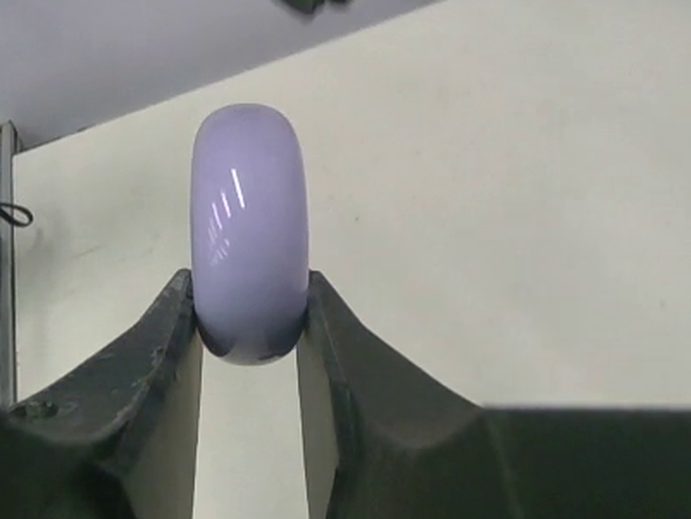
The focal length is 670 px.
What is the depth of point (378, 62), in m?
0.69
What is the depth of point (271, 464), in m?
0.37
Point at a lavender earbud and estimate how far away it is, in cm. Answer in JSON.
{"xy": [250, 235], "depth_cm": 10.8}
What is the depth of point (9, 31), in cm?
72.7
